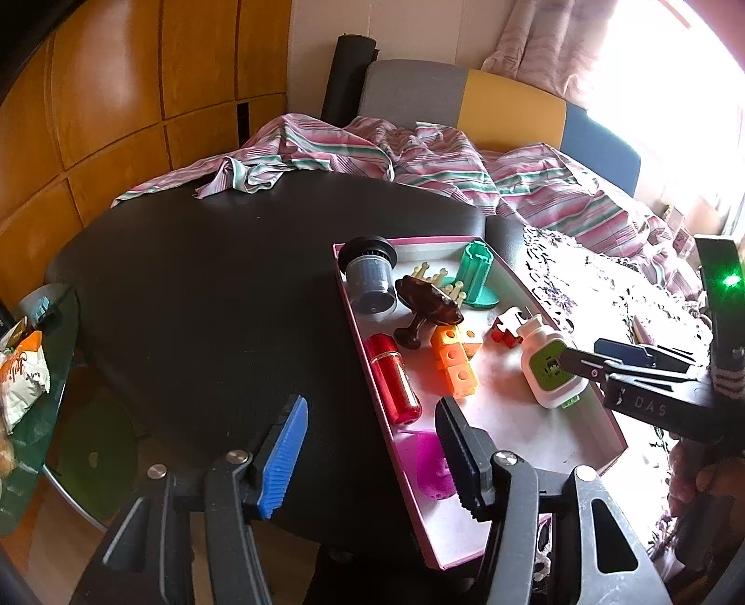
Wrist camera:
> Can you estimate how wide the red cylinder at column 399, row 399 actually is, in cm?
2.2 centimetres
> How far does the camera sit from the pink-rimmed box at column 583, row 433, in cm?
18.8 centimetres
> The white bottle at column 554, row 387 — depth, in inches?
7.3 inches
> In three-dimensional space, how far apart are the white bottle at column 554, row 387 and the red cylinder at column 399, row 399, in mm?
124 millimetres
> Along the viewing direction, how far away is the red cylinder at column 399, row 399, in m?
0.186 metres
